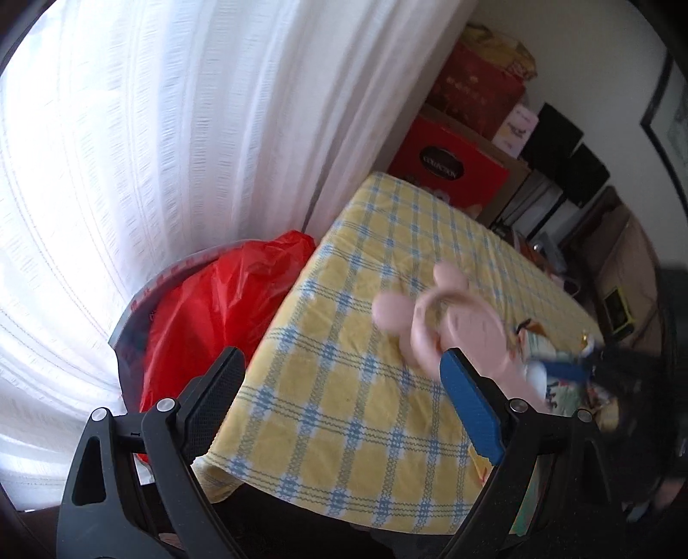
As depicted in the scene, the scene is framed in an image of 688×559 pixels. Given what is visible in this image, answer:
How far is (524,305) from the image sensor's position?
0.925 feet

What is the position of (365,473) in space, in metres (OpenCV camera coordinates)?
(0.014, 0.113, 0.121)

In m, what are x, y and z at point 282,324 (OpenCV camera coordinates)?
(-0.039, 0.031, 0.170)

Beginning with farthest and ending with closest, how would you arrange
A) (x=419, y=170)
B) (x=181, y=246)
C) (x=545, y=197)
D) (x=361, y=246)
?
(x=545, y=197)
(x=419, y=170)
(x=181, y=246)
(x=361, y=246)

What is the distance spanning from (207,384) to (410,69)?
0.334m

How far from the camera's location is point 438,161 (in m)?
0.562

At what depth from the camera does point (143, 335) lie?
0.833ft

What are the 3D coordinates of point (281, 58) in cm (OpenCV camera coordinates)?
(-6.3, -22.7, 20.0)

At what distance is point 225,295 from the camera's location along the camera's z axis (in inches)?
10.96

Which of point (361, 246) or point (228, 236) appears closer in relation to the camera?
point (361, 246)

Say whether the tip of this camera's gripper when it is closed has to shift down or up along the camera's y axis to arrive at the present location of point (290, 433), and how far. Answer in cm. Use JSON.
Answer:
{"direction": "down", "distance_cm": 5.1}

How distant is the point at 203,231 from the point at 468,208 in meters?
0.610

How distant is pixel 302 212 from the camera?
39.1 cm

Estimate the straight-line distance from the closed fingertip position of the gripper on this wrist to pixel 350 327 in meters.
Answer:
0.052

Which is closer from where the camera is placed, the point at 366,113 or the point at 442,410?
the point at 442,410

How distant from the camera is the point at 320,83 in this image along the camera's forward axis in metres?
0.235

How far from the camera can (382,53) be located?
21.3cm

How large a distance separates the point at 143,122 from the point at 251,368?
228 millimetres

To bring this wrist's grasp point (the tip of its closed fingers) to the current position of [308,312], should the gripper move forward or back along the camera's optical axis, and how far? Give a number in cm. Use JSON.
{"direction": "forward", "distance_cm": 4.9}

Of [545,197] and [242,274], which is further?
[545,197]

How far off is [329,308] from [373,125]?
0.234m

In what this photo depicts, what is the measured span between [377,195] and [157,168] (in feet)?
0.843

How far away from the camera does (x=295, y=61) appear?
0.698 ft

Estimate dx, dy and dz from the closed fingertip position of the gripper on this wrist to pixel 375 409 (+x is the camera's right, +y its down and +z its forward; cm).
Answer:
(2.1, 4.8, 1.8)

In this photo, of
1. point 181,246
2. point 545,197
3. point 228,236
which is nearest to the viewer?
point 181,246

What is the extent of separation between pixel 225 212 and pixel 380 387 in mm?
303

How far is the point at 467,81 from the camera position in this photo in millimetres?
478
